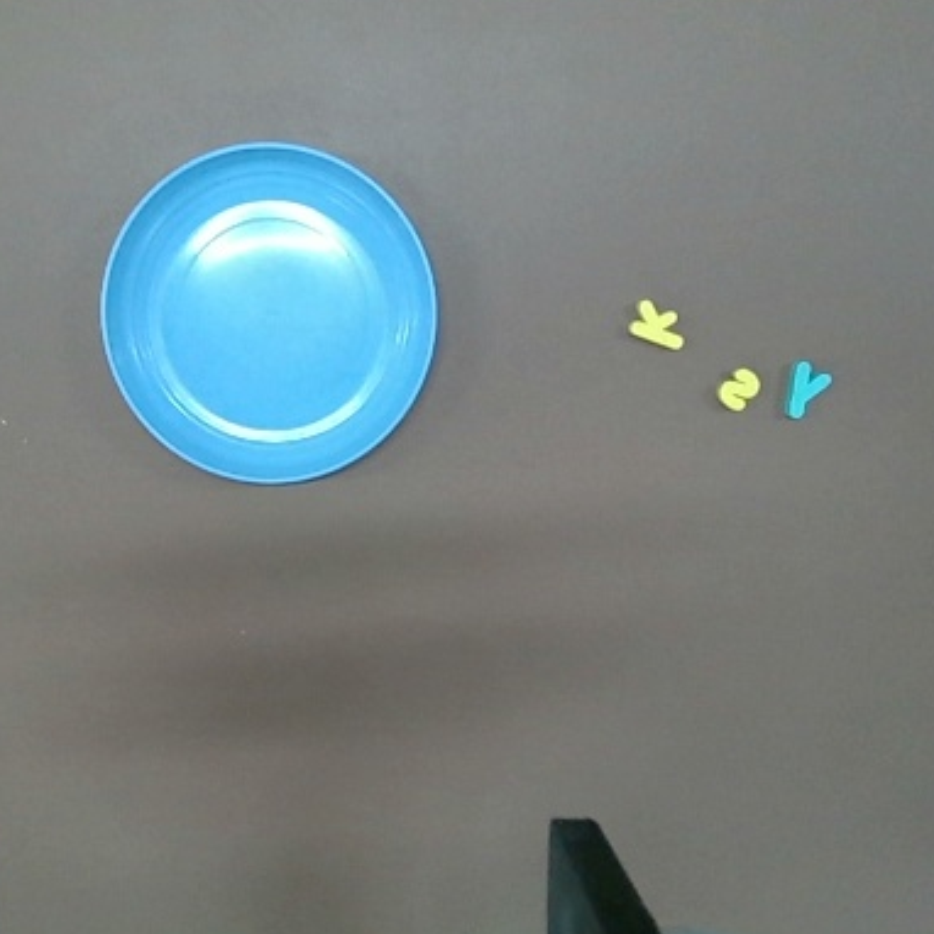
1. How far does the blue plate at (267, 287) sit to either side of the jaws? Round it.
Left 3 centimeters
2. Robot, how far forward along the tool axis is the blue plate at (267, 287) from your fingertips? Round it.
Approximately 42 centimeters
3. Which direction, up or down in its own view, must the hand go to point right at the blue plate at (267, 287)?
Up
